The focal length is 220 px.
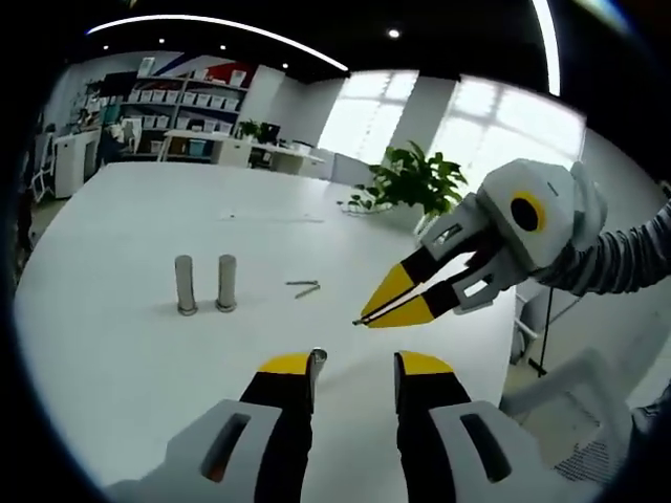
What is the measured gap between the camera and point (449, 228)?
0.513 feet

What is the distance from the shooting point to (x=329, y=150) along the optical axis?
3.881 meters

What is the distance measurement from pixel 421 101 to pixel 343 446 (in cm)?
343.1

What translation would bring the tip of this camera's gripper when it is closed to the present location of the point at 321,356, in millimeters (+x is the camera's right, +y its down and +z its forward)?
(-25, 16, 36)

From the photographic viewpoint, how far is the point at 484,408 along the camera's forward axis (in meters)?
0.051

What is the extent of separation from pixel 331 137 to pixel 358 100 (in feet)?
2.996

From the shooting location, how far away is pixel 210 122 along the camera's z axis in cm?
335.1

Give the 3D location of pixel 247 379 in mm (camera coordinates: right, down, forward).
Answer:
(-92, 112, 163)

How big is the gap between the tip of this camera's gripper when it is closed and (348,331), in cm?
16.3

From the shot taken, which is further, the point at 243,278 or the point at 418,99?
the point at 418,99

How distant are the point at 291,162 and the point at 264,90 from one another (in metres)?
2.691

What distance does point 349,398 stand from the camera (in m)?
0.186

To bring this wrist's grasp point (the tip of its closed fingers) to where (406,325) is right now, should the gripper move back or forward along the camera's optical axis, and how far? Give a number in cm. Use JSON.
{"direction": "forward", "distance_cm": 3.4}

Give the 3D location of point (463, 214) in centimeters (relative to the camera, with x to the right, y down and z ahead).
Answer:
(8.8, -3.3, 15.3)

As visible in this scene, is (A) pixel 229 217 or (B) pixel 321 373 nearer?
(B) pixel 321 373

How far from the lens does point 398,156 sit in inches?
32.42

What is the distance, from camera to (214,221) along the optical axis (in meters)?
0.386

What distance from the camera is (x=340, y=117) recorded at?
3.682 metres

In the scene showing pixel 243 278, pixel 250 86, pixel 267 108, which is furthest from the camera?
pixel 267 108

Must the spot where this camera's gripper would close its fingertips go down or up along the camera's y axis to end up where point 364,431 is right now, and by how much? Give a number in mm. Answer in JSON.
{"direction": "down", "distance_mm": 100}

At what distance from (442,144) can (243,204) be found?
2694mm

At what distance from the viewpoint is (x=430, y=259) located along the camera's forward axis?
0.155 metres

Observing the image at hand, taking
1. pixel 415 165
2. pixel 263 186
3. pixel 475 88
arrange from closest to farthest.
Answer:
pixel 263 186, pixel 415 165, pixel 475 88

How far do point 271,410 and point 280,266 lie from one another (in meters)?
0.306

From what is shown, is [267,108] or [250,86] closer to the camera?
[250,86]

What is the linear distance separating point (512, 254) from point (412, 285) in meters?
0.083

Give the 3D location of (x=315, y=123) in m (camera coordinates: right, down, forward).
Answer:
(-0.755, -2.884, 4.137)
